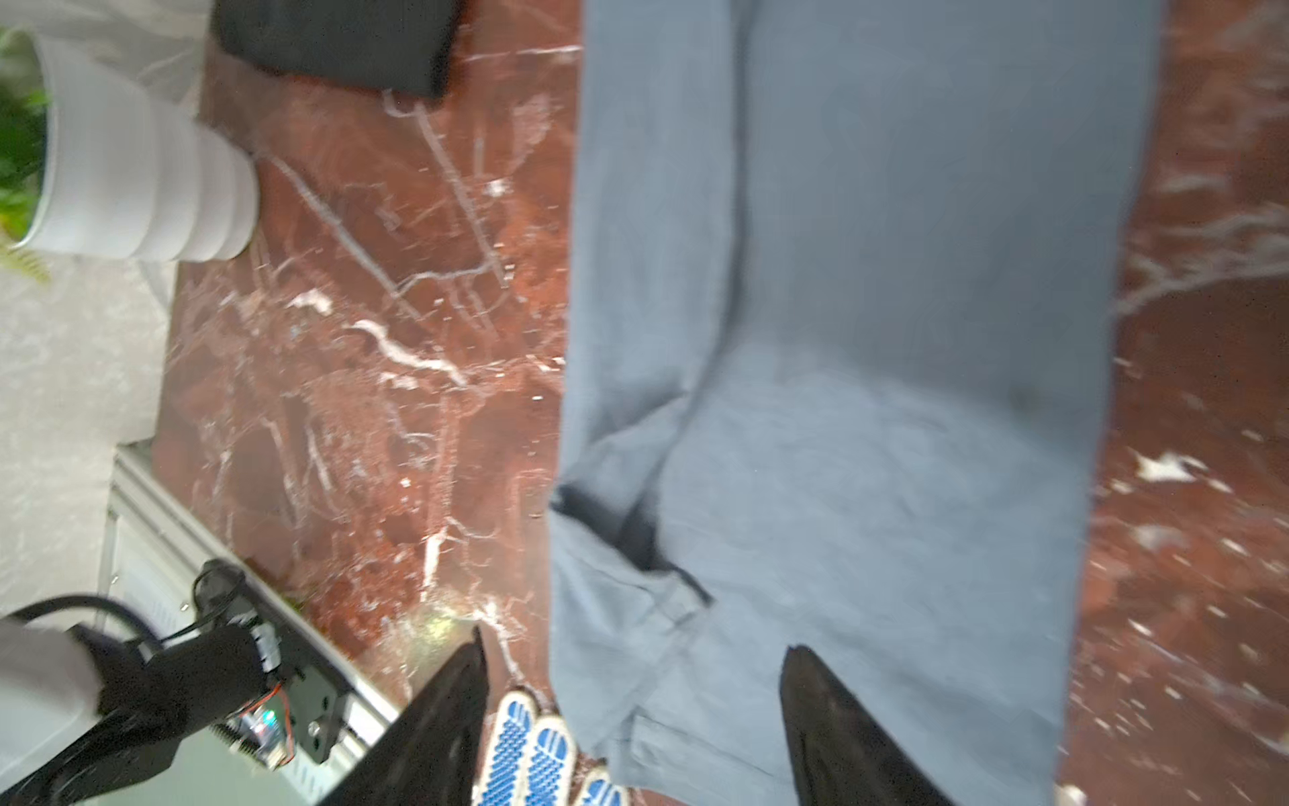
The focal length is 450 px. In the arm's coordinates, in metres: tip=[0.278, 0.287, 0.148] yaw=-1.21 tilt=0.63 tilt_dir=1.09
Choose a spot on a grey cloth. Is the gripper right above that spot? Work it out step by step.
Grey cloth: pixel (856, 177)
Where the gripper would land: (749, 512)
Gap right in the picture ≈ 0.046 m
Gap up in the picture ≈ 0.142 m
Picture right, in the arm's axes = (cos(yaw), sin(yaw)) = (cos(-1.21), sin(-1.21)) = (0.353, -0.936)
Picture up, in the arm's axes = (-sin(yaw), cos(yaw)) = (0.936, 0.353)
Move = gap right * picture right + gap up * picture up = 0.046 * (0.353, -0.936) + 0.142 * (0.936, 0.353) = (0.149, 0.007) m
Target = tip + move = (0.278, 0.287) + (0.149, 0.007) = (0.427, 0.294) m
Distance to move = sqrt(0.149^2 + 0.007^2) = 0.149 m
Lined up (within 0.02 m)? 0.149 >= 0.02, so no
